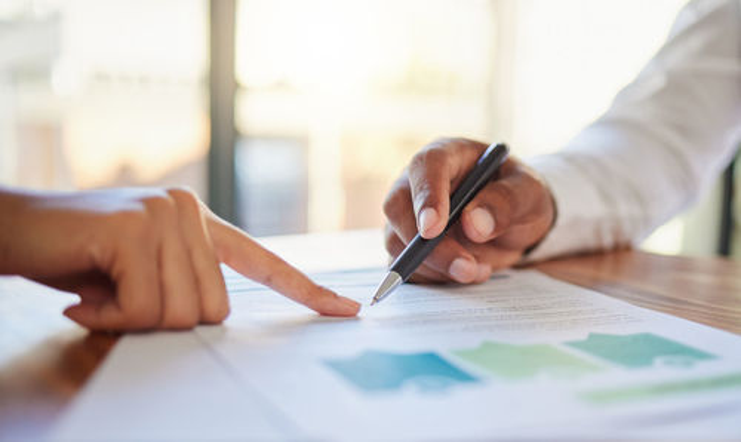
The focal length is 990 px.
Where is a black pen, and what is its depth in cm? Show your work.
Pixel: (457, 208)
Endpoints: (372, 304), (506, 144)
Size in the image = √((506 − 372)² + (304 − 144)²) = 209 px
True size ≈ 12.7 cm
Distance = focal length × true size / size in the image = 990 × 12.7 / 209 = 60.2 cm
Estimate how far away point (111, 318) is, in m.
0.461
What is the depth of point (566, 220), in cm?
72.7
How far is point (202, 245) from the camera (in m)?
0.468
